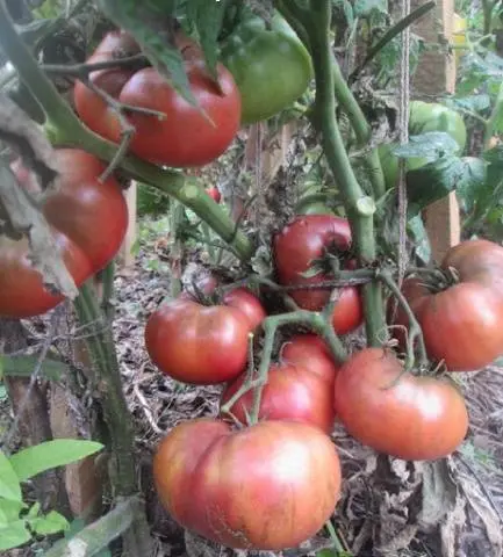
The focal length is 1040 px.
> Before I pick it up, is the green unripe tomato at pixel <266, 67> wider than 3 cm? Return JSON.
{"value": true}
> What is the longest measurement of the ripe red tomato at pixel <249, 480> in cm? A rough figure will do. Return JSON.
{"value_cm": 11}
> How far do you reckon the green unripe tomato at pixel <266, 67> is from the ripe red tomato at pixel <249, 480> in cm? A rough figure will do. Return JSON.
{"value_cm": 26}
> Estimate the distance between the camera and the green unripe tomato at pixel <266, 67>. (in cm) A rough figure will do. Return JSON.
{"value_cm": 66}
